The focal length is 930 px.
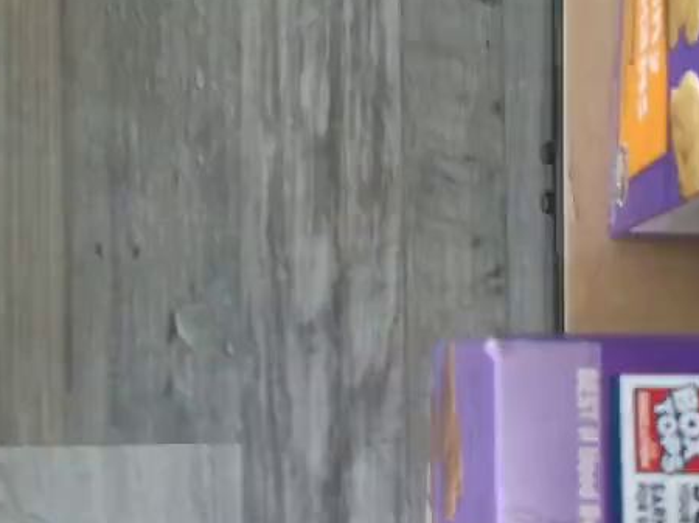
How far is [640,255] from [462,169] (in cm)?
10.4

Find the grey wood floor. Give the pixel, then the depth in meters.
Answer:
[194, 227], 0.435 meters

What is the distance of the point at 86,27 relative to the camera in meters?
0.445

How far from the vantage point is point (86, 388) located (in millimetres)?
432

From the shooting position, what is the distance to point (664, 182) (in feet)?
0.912

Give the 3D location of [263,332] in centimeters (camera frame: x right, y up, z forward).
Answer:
(-4.0, -3.3, 43.0)

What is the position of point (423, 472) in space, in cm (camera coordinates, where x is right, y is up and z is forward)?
(3.4, -9.6, 42.2)

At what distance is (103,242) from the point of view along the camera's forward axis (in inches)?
17.21

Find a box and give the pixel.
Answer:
(659, 491)

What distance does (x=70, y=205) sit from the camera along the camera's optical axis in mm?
439

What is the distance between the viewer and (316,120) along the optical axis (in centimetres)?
43.6

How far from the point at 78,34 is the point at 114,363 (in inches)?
5.99

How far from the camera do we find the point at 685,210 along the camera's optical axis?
277mm

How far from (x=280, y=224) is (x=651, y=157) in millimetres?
190

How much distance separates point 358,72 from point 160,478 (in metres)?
0.207

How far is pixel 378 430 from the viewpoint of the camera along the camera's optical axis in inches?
16.71
